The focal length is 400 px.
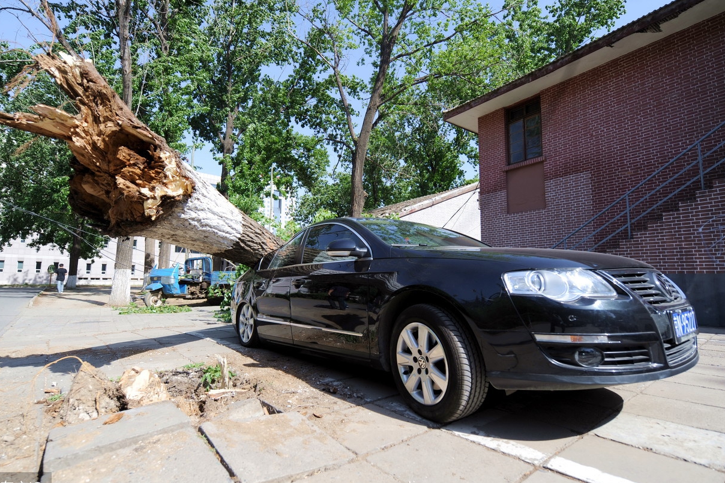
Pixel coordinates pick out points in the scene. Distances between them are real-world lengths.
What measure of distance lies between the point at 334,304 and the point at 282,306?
1047 millimetres

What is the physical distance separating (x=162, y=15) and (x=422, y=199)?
44.4ft

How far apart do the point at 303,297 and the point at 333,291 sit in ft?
1.71

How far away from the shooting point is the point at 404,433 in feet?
7.87

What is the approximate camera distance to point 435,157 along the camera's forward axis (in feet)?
97.1

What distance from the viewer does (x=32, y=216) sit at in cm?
2379

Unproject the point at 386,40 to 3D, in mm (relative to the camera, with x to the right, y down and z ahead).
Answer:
(825, -7048, 14175)

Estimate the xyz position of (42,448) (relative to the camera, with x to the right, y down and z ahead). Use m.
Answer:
(-1.85, 1.19, 2.28)

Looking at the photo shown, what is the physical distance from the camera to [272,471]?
187cm

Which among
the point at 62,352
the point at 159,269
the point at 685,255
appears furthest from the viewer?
the point at 159,269

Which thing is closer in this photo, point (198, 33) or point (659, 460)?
point (659, 460)

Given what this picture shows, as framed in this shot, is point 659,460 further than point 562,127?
No

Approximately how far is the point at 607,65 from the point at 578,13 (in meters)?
15.2

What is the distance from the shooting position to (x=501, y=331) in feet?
7.51

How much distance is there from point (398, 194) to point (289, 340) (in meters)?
29.4

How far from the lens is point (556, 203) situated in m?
10.5

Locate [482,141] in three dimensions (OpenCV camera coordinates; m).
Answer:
(3.78, -3.16, 12.75)

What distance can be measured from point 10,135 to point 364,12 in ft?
58.2

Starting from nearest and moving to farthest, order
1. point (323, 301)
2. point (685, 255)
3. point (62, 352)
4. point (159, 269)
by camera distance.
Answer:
point (323, 301) → point (62, 352) → point (685, 255) → point (159, 269)

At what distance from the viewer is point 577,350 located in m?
2.18

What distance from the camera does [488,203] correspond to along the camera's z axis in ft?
40.5

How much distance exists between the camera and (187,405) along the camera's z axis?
114 inches
